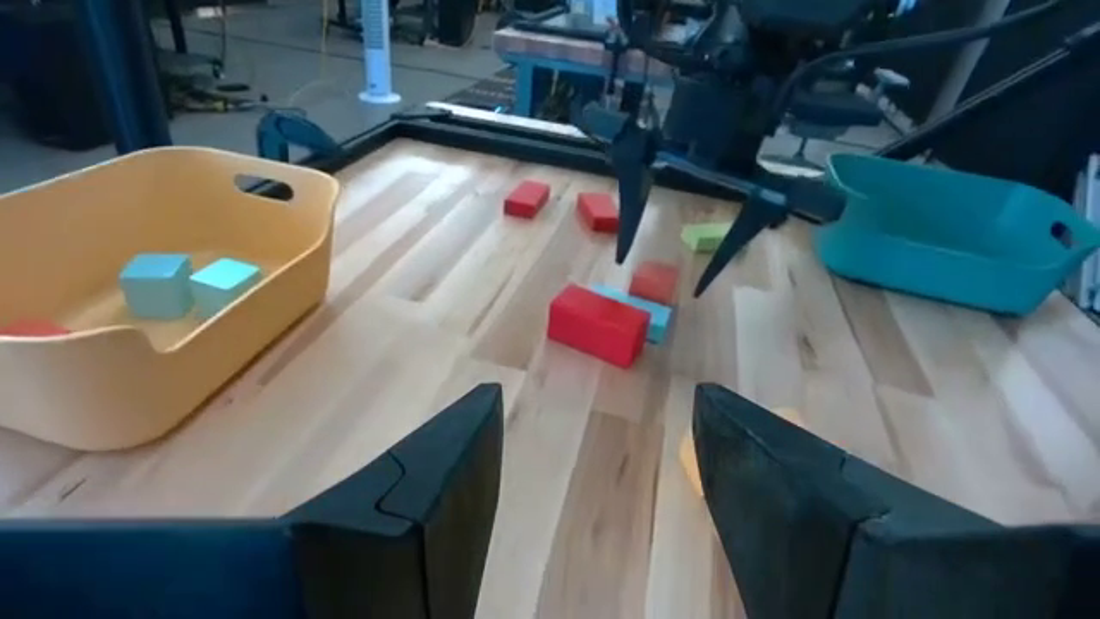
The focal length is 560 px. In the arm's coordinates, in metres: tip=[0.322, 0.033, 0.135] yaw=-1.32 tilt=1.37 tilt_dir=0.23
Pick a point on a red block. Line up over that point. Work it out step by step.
Red block: at (597, 325)
Going straight down, the gripper lands: below the image
Gap right in the image ≈ 0.028 m
Gap up in the image ≈ 0.214 m
Image right, in the arm's axes = (cos(yaw), sin(yaw)) = (cos(-1.32), sin(-1.32)) = (0.248, -0.969)
Image up, in the arm's axes = (-sin(yaw), cos(yaw)) = (0.969, 0.248)
Move = gap right × image right + gap up × image up = 0.028 × (0.248, -0.969) + 0.214 × (0.969, 0.248) = (0.214, 0.026) m
Target = tip + move = (0.322, 0.033) + (0.214, 0.026) = (0.536, 0.059) m
Distance to move = √(0.214² + 0.026²) = 0.216 m
Lined up before moving (within 0.02 m)? 0.216 ≥ 0.02, so no
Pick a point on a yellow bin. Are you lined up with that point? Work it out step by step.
Yellow bin: at (105, 384)
Going straight down, the gripper lands: below the image
Gap right in the image ≈ -0.193 m
Gap up in the image ≈ 0.100 m
Image right, in the arm's axes = (cos(yaw), sin(yaw)) = (cos(-1.32), sin(-1.32)) = (0.248, -0.969)
Image up, in the arm's axes = (-sin(yaw), cos(yaw)) = (0.969, 0.248)
Move = gap right × image right + gap up × image up = -0.193 × (0.248, -0.969) + 0.100 × (0.969, 0.248) = (0.049, 0.212) m
Target = tip + move = (0.322, 0.033) + (0.049, 0.212) = (0.371, 0.245) m
Distance to move = √(0.049² + 0.212²) = 0.218 m
Lined up (within 0.02 m)? 0.218 ≥ 0.02, so no
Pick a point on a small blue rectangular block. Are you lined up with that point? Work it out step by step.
Small blue rectangular block: at (659, 312)
Going straight down, the gripper lands: below the image
Gap right in the image ≈ 0.075 m
Gap up in the image ≈ 0.250 m
Image right, in the arm's axes = (cos(yaw), sin(yaw)) = (cos(-1.32), sin(-1.32)) = (0.248, -0.969)
Image up, in the arm's axes = (-sin(yaw), cos(yaw)) = (0.969, 0.248)
Move = gap right × image right + gap up × image up = 0.075 × (0.248, -0.969) + 0.250 × (0.969, 0.248) = (0.261, -0.011) m
Target = tip + move = (0.322, 0.033) + (0.261, -0.011) = (0.583, 0.022) m
Distance to move = √(0.261² + (-0.011)²) = 0.261 m
Lined up (within 0.02 m)? 0.261 ≥ 0.02, so no
